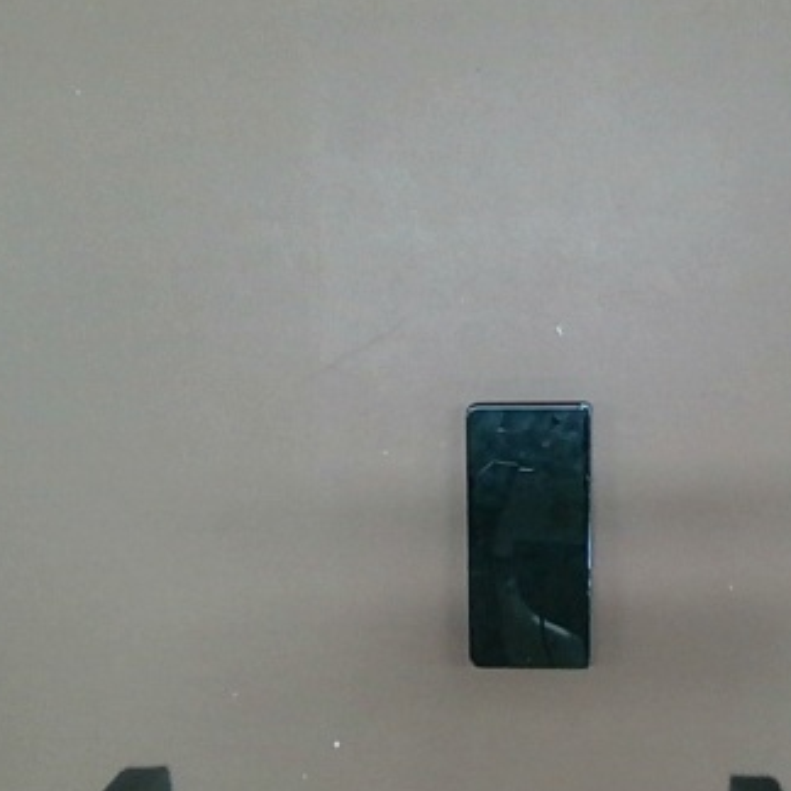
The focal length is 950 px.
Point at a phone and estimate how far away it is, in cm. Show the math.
Position in the image: (528, 450)
Edges: (529, 404), (529, 667)
Size in pixels = 667 − 404 = 263 px
True size ≈ 15.5 cm
Depth = focal length × true size ÷ size in pixels = 950 × 15.5 ÷ 263 = 56.0 cm
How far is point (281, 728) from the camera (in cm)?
57.5
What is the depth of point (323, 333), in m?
0.548
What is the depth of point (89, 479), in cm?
56.2
